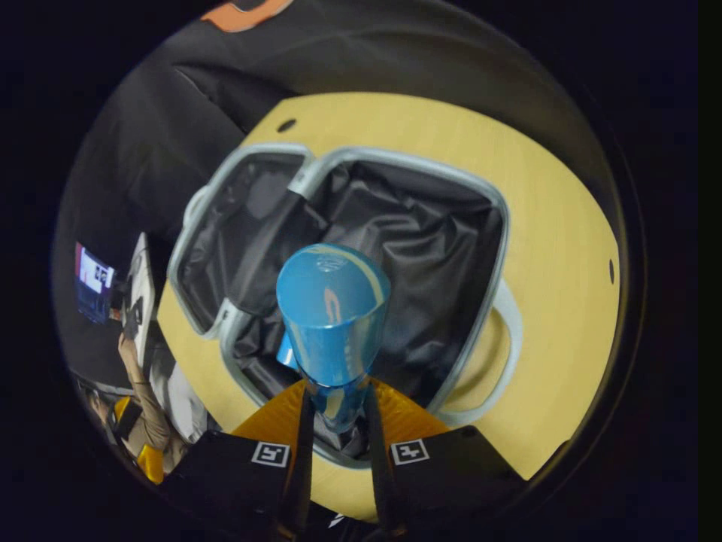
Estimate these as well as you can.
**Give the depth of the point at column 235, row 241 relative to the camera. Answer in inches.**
12.3

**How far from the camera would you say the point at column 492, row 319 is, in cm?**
23.4

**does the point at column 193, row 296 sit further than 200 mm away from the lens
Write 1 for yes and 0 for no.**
1

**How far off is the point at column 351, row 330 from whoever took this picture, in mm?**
68

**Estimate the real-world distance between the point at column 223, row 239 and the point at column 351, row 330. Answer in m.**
0.340

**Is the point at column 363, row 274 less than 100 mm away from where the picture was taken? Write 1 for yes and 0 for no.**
1

